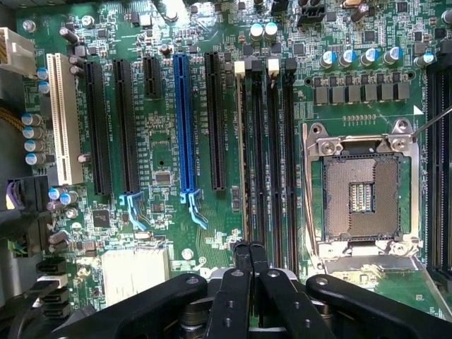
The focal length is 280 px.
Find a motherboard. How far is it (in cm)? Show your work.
Position in the image: (195, 127)
Edges: (26, 159), (431, 159)
Size in pixels = 431 - 26 = 405 px
Real size ≈ 27.3 cm
Depth = focal length × real size / size in pixels = 280 × 27.3 / 405 = 18.9 cm
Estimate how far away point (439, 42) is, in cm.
17.8
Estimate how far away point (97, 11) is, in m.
0.188
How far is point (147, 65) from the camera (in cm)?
18.1
